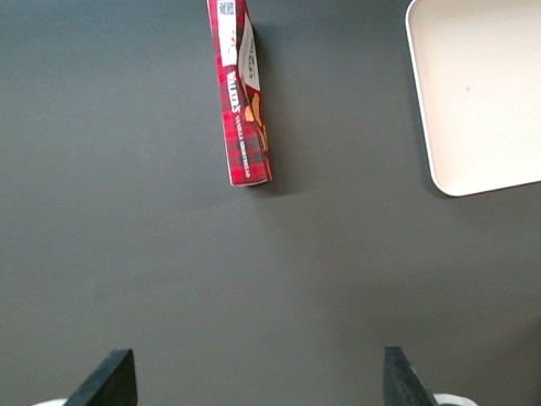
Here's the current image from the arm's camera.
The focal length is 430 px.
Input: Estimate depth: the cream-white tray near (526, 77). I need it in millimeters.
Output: 547
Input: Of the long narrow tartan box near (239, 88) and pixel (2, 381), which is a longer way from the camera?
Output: pixel (2, 381)
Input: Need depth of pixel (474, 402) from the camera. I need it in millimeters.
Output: 562
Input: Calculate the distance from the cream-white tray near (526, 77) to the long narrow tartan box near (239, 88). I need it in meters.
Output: 0.378
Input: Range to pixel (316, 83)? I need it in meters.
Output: 0.566
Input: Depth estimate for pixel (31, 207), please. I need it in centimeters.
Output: 59.4
